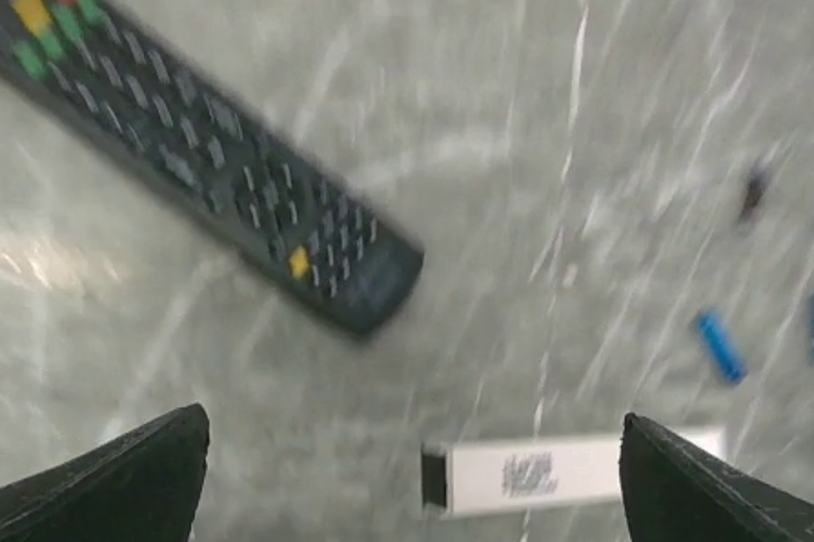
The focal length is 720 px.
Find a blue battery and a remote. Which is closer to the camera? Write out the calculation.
Blue battery: pixel (723, 351), depth ≈ 38.3 cm
Remote: pixel (48, 30), depth ≈ 25.0 cm
Comparison: 25.0 < 38.3
Closer: remote
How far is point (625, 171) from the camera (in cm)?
37.4
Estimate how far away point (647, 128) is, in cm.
38.2
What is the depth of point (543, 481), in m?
0.312
